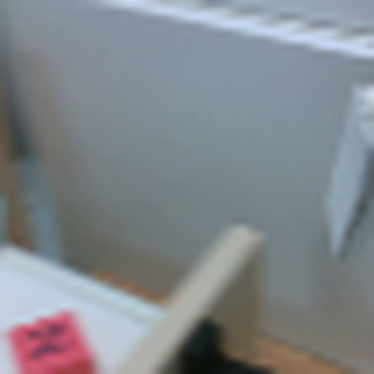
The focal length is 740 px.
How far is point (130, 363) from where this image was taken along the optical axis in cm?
27.7

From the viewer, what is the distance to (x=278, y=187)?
0.422m

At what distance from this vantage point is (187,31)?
0.398 metres

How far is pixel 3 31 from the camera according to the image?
0.477 m

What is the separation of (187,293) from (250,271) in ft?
0.130

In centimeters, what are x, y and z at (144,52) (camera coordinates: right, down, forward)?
(-2.4, -7.6, 42.3)

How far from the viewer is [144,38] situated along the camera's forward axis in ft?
1.369

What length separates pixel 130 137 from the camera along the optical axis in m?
0.468

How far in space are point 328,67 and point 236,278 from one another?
0.120 metres

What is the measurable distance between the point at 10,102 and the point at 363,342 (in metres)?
0.283

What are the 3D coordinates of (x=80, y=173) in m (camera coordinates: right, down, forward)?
(-0.072, -0.010, 0.509)

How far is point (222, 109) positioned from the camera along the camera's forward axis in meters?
0.416

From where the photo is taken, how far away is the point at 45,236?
554 millimetres

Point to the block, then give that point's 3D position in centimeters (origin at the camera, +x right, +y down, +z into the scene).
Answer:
(45, 356), at (-6.5, 7.9, 34.1)

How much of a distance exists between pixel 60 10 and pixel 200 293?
0.217m

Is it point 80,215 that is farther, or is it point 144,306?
point 80,215

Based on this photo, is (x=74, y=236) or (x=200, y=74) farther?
(x=74, y=236)
